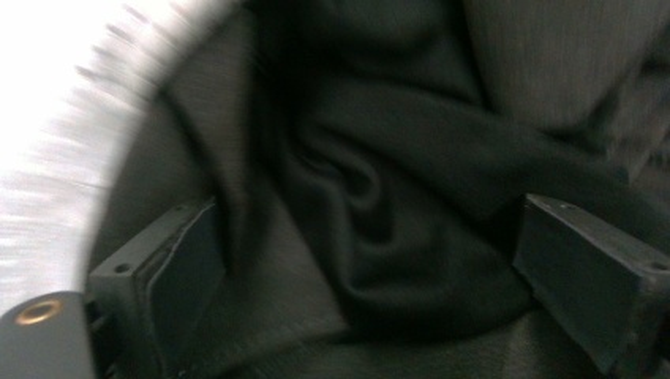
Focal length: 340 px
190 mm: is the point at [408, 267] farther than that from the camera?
No.
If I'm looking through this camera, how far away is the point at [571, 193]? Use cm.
I'd estimate 9.7 cm.
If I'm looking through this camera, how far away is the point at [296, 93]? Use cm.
Around 10.5 cm.
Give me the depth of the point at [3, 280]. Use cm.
Around 11.2 cm.
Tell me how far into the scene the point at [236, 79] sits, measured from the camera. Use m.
About 0.098 m from the camera.
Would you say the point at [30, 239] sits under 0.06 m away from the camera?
No.
